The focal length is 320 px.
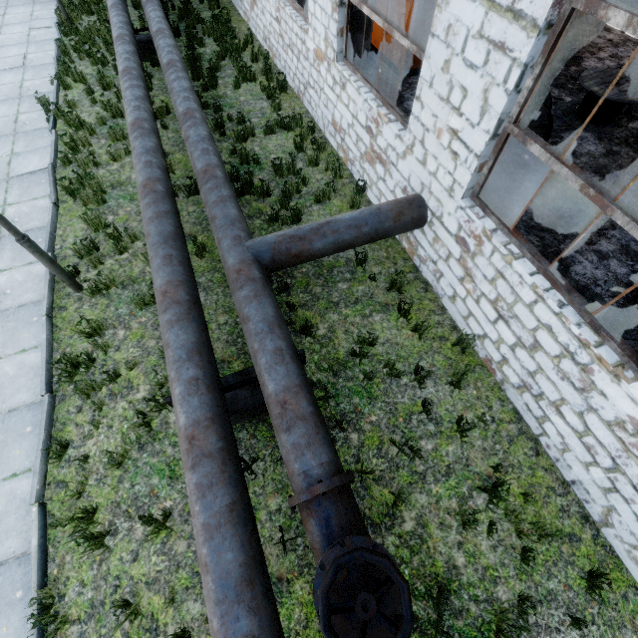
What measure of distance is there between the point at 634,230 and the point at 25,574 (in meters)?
7.47

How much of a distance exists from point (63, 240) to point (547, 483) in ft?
30.9

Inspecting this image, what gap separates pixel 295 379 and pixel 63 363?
374 cm

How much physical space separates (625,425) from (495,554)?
215 cm

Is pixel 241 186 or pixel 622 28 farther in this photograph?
pixel 241 186

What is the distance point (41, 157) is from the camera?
7.84 m

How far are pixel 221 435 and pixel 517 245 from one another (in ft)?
13.9

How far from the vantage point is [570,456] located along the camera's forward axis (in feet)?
13.5

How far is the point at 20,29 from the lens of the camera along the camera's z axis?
464 inches

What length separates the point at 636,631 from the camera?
3578 millimetres

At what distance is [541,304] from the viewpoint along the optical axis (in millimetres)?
3805

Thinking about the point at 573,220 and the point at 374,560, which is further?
the point at 573,220

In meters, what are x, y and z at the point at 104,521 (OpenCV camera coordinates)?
(-2.76, 2.60, 4.09)

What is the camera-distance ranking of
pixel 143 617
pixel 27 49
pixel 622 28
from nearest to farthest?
pixel 622 28
pixel 143 617
pixel 27 49

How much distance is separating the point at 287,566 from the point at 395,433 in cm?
215

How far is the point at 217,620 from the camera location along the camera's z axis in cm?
269

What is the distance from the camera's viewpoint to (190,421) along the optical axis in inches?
137

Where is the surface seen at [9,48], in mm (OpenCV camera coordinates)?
(-10651, -9313, 10977)

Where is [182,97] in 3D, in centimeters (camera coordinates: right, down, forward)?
(-293, -478, 687)

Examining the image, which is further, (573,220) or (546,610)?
(573,220)

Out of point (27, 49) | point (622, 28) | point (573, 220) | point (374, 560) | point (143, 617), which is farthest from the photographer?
point (27, 49)

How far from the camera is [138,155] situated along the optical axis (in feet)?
19.3

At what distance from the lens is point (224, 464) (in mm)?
3307
